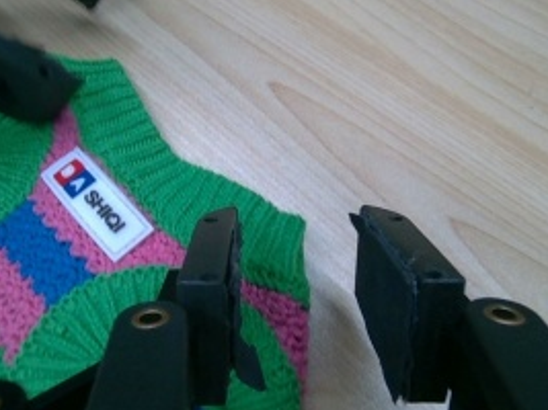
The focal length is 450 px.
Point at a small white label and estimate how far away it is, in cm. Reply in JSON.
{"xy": [97, 206], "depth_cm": 12.8}
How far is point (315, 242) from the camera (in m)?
0.131
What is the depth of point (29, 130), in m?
0.142
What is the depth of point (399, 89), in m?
0.158
